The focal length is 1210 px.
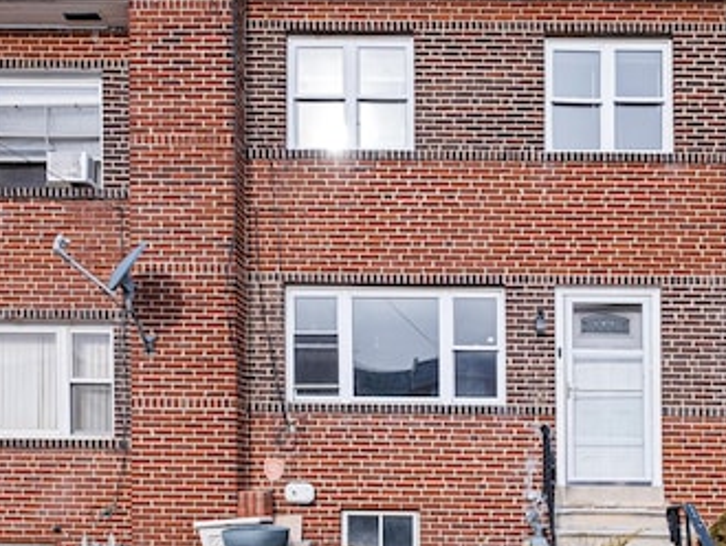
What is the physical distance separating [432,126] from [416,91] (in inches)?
15.9

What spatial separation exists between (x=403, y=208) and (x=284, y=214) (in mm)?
1225

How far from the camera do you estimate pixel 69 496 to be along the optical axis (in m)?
12.8

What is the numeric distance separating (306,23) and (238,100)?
1.09 meters

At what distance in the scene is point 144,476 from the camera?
1224cm

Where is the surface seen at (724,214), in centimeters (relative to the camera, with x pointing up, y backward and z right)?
(59, -1210, 370)

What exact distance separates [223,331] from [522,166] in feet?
11.3

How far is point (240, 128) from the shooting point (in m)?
12.4

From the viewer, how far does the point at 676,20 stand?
12175mm

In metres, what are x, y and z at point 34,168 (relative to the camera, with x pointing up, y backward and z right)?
(1.12, -13.17, -3.46)

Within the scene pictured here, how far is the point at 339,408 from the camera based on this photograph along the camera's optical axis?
12494mm

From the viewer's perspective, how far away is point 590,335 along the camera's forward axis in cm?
1236

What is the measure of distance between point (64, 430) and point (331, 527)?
9.65 feet

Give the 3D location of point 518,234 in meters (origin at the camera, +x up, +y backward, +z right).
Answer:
(0.39, -12.33, 1.59)

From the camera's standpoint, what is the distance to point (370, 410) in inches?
490

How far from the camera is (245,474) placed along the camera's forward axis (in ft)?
40.9

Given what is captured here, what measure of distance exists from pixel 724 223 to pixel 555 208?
174 centimetres

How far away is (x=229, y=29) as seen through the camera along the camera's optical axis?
39.8 ft
